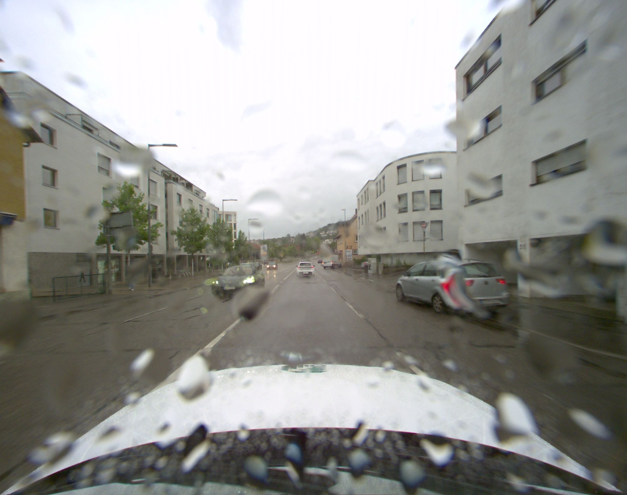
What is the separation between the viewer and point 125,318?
7.83 m

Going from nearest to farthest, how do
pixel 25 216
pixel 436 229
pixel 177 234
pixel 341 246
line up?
pixel 25 216
pixel 436 229
pixel 177 234
pixel 341 246

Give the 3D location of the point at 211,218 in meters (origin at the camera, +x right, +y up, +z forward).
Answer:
(-20.72, 5.64, 54.95)

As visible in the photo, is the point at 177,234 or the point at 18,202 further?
the point at 177,234

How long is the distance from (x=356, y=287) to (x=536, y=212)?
8.37 m

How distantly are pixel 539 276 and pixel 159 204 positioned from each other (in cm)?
3791

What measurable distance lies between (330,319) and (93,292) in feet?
45.5

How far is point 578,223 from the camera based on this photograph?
870 cm

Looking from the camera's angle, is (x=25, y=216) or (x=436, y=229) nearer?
(x=25, y=216)

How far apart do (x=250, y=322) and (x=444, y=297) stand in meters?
5.36

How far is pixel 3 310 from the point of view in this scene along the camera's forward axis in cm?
913

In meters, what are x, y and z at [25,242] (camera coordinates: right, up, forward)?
(-11.18, 0.21, 10.13)

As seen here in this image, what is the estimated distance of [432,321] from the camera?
701 centimetres

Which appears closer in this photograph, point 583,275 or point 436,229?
point 583,275

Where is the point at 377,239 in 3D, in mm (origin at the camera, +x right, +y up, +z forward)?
(7740, 891, 34197)

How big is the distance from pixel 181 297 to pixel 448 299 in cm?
1100

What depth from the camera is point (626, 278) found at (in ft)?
20.5

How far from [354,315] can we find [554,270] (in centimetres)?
822

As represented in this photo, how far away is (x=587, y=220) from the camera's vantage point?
27.8ft

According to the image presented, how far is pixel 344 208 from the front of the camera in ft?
157

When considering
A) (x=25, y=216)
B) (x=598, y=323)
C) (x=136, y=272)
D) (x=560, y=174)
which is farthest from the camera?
(x=136, y=272)

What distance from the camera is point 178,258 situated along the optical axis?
41.8m

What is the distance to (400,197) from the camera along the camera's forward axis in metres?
28.0
